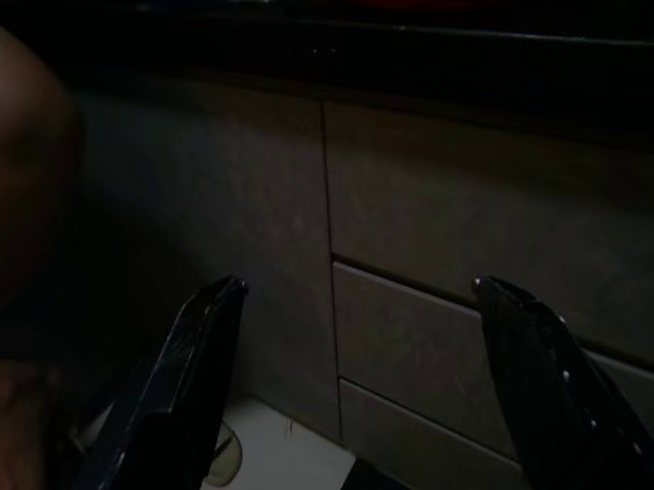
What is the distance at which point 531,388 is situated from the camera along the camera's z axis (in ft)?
0.266

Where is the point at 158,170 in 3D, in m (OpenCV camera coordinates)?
(-0.222, -0.093, 0.538)

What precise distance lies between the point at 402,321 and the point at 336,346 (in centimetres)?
14.0

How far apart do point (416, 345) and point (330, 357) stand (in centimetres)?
16.0

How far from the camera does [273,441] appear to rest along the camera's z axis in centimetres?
83.8

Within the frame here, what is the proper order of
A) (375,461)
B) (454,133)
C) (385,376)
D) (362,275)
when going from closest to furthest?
(454,133) → (362,275) → (385,376) → (375,461)

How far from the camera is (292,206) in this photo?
17.87 inches

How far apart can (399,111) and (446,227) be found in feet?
0.363

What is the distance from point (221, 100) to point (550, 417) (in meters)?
0.406

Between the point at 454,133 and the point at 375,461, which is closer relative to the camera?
the point at 454,133

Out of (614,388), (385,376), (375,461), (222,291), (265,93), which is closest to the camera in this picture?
(614,388)

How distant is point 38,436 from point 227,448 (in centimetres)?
39.0

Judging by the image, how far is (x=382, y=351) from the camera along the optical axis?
0.532 meters

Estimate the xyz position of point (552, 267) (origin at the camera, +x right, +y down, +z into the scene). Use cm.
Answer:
(18.0, 2.0, 33.7)

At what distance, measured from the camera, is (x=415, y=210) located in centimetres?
37.5

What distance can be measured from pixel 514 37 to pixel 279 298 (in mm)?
427

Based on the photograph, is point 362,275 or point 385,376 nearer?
point 362,275

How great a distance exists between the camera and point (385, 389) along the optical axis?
0.584 m

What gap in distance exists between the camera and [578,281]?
1.090ft

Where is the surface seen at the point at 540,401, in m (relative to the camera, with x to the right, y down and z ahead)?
(0.039, 0.030, 0.078)

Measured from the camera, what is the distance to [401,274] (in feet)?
1.422

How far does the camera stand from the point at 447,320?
1.440ft

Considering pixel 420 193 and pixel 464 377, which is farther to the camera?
pixel 464 377
